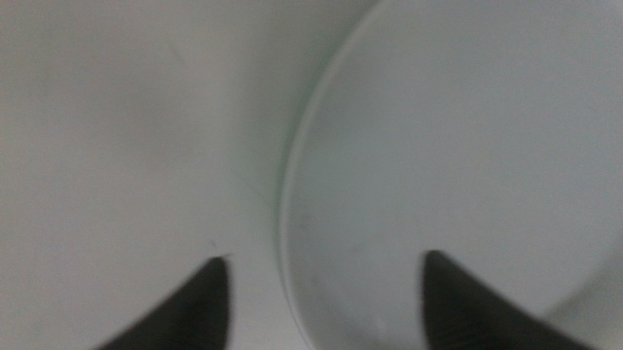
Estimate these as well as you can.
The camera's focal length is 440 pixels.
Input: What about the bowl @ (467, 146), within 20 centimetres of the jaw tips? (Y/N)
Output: Y
